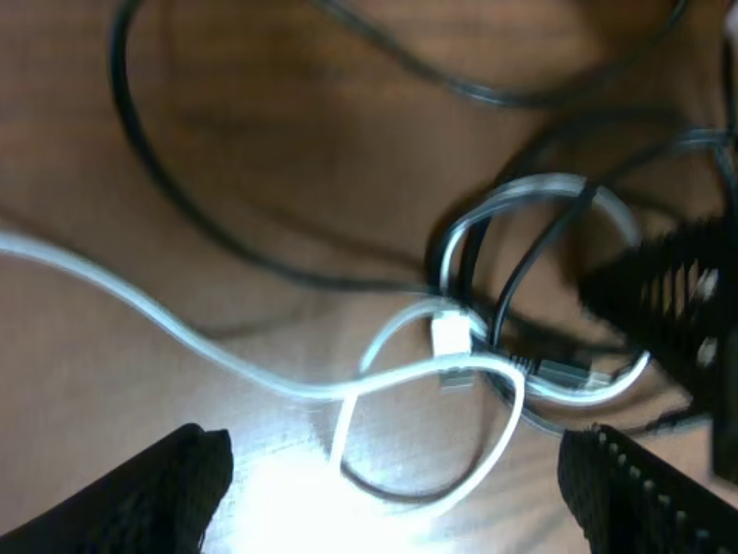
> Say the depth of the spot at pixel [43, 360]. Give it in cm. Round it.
Around 17 cm
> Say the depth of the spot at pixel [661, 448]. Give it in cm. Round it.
Around 22 cm
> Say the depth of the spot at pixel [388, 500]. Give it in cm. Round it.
Around 20 cm
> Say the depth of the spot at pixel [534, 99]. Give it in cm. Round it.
Around 21 cm
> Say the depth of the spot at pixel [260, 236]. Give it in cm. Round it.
Around 19 cm
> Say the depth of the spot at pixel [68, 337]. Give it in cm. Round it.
Around 17 cm
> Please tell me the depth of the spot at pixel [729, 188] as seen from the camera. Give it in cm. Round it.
Around 23 cm
